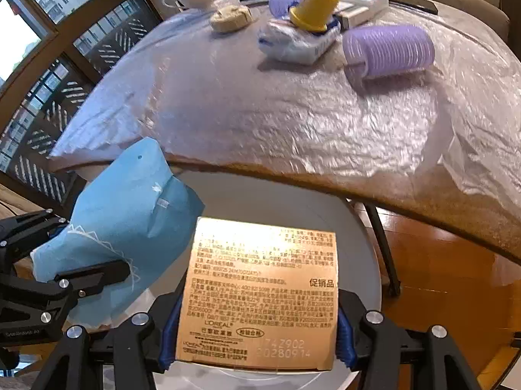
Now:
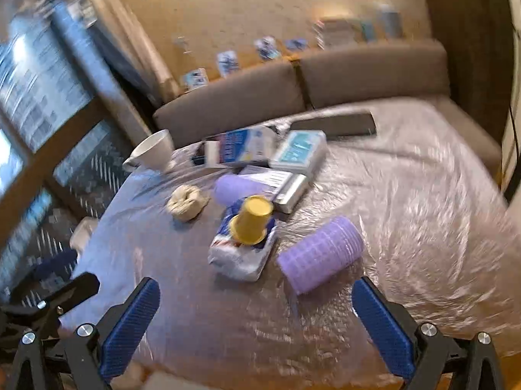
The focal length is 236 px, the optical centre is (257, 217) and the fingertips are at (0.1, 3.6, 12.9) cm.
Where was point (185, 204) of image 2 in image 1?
[231, 15]
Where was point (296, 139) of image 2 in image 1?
out of view
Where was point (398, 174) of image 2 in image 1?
[459, 42]
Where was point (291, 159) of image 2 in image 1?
out of view
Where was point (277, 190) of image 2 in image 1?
[338, 9]
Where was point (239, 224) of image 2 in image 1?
[302, 6]
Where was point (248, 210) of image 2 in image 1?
out of view
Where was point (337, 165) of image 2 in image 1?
[400, 17]
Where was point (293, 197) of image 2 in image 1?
[356, 18]
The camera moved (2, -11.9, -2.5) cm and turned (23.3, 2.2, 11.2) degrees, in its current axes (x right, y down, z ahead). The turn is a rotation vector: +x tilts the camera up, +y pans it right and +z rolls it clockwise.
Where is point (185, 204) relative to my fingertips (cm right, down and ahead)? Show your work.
Match in image 1: (231, 15)
Lens distortion: too large to triangulate
Depth: about 31.3 cm
Right of the camera: about -9.9 cm
Down from the camera: about -1.8 cm
Offset = (right, down, depth) - fingertips = (-9.9, -1.8, 31.3) - (0.1, 3.6, 12.9) = (-10.0, -5.4, 18.4) cm
Would the fingertips close on that exact spot? no
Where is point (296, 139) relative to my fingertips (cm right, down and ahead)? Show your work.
Match in image 1: out of view, so can't triangulate
Depth: about 31.4 cm
Right of the camera: about 5.5 cm
Down from the camera: about -10.9 cm
Offset = (right, down, depth) - fingertips = (5.5, -10.9, 31.4) - (0.1, 3.6, 12.9) = (5.4, -14.5, 18.5) cm
Would the fingertips close on that exact spot? no
